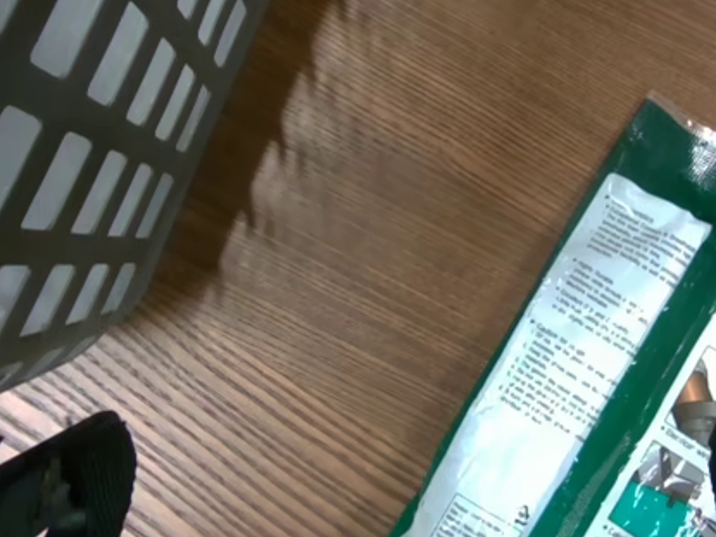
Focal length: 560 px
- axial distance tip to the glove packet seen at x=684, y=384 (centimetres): 12.0
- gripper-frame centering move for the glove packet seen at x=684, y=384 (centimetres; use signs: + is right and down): 11.2, 8.8
